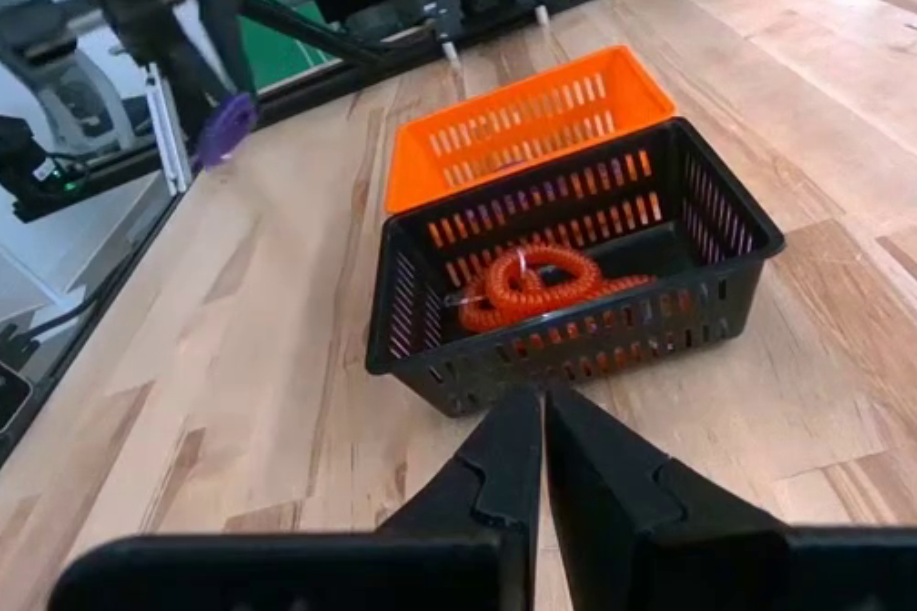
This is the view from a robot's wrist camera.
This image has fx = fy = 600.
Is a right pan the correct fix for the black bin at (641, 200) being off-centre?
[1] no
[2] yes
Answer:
2
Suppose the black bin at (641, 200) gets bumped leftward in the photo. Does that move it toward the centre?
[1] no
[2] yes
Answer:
2
